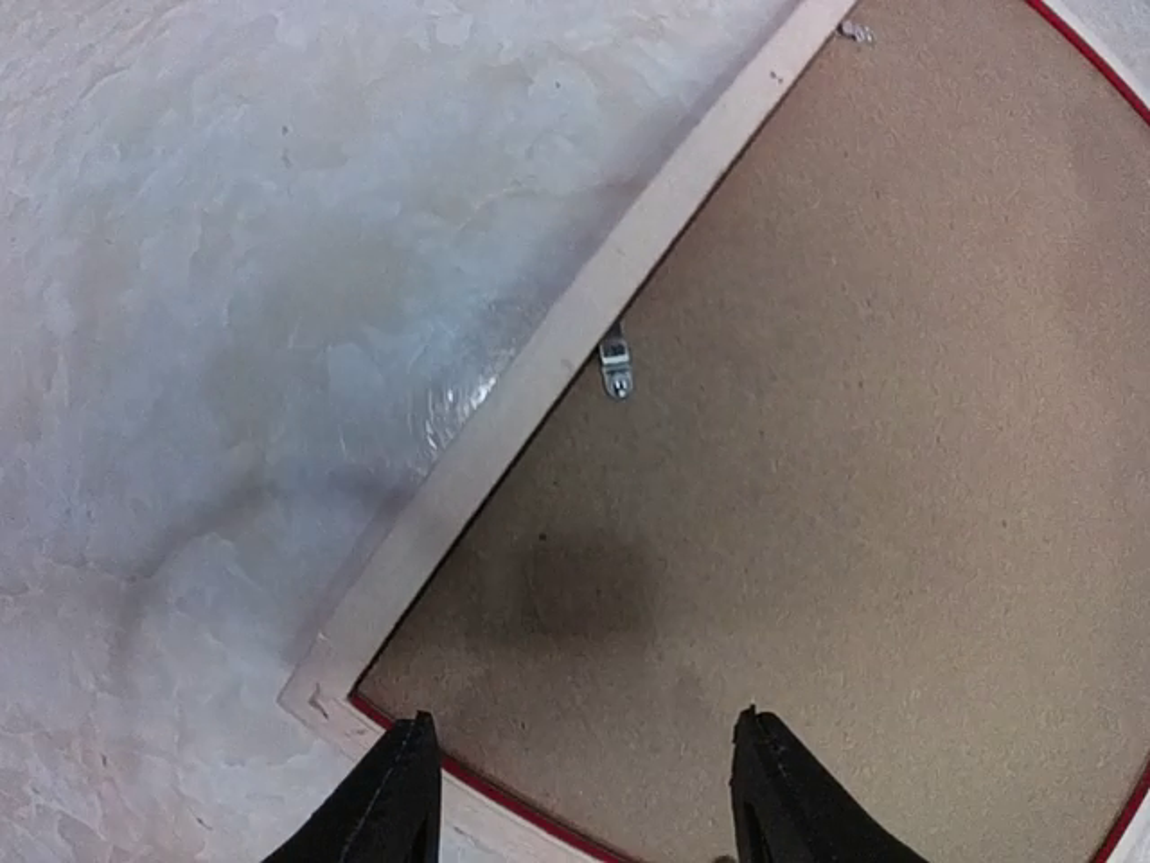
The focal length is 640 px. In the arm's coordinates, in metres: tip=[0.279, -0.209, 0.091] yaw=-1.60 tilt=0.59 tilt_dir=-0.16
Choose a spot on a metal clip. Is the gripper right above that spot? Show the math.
Metal clip: at (615, 365)
Going straight down, the gripper lands at: (560, 652)
Error right in the image ≈ 0.017 m
Error up in the image ≈ 0.080 m
Image right, in the arm's axes = (cos(yaw), sin(yaw)) = (cos(-1.60), sin(-1.60)) = (-0.029, -1.000)
Image up, in the arm's axes = (-sin(yaw), cos(yaw)) = (1.000, -0.029)
Move = error right · image right + error up · image up = 0.017 · (-0.029, -1.000) + 0.080 · (1.000, -0.029) = (0.080, -0.019) m
New position = tip + move = (0.279, -0.209) + (0.080, -0.019) = (0.359, -0.228) m
Distance to move = √(0.080² + (-0.019)²) = 0.082 m
Lined up (within 0.02 m)? 0.082 ≥ 0.02, so no
